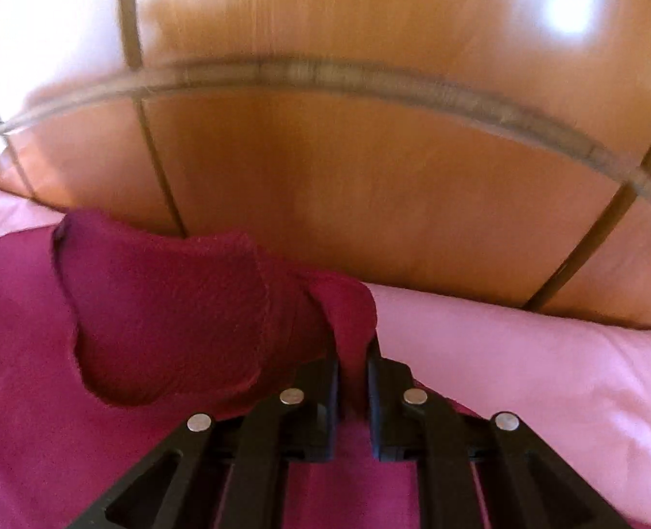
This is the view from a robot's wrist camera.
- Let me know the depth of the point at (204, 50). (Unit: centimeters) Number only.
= 15.2
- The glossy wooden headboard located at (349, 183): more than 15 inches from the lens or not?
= No
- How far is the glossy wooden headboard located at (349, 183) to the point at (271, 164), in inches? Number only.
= 2.5
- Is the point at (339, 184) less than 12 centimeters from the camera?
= No
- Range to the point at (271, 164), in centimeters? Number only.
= 22.8
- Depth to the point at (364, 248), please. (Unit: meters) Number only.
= 0.285
